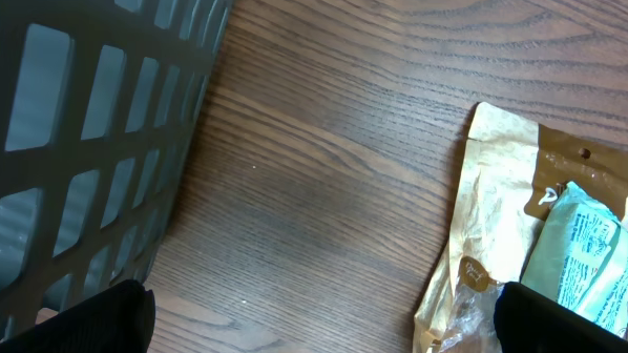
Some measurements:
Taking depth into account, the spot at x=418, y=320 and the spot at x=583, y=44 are 21.5 centimetres apart.
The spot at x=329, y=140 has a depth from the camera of 23.5 centimetres.
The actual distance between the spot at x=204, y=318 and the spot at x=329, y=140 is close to 17.0 centimetres.
